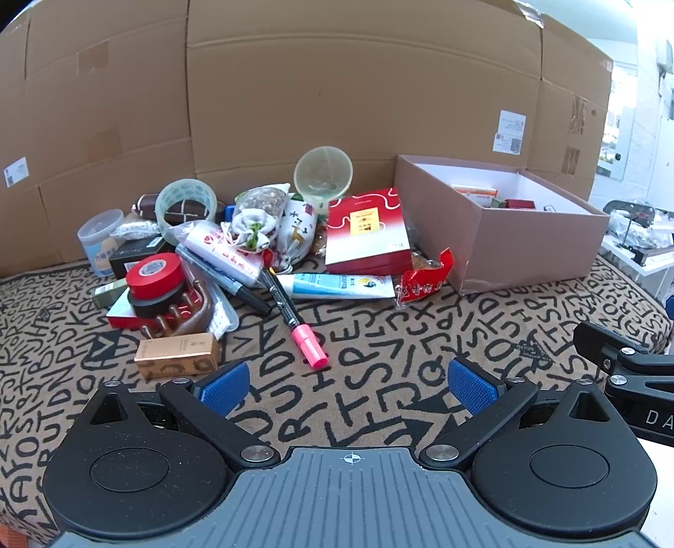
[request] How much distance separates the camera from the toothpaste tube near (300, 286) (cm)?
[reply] 35.6
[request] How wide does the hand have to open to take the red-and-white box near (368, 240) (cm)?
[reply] 10.1
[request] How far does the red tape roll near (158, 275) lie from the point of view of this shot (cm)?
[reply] 30.7
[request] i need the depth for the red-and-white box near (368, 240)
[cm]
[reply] 38.1
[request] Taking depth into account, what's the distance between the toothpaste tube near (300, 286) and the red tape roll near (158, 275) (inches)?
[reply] 6.6
